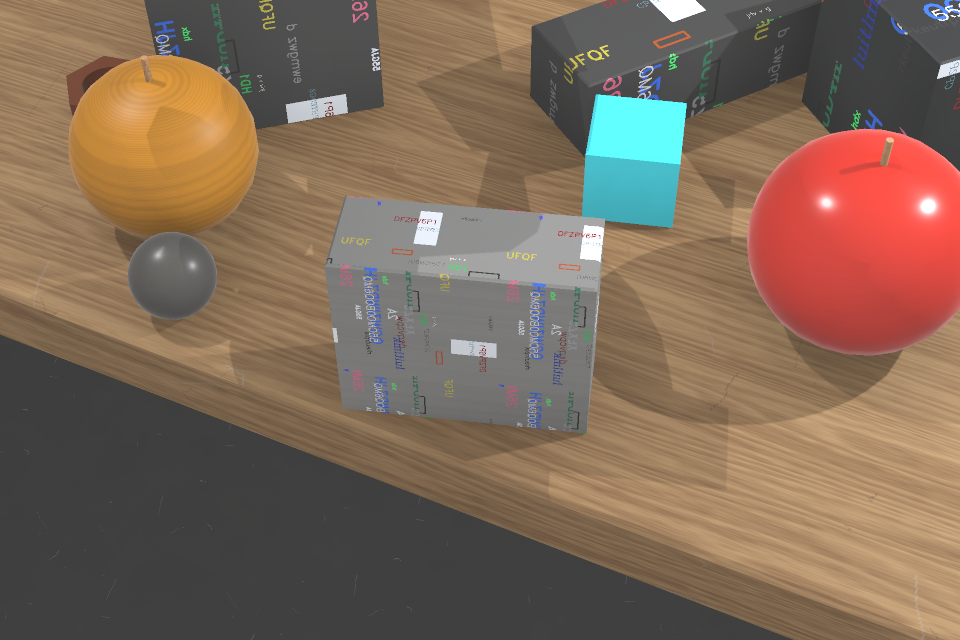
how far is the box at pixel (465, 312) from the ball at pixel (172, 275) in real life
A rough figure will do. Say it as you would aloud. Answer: Twelve centimetres
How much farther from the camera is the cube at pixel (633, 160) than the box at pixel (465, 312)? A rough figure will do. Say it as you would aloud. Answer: Eight centimetres
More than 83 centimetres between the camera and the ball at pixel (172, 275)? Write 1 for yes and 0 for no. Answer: 0
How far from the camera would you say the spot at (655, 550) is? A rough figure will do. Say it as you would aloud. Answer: Forty-seven centimetres
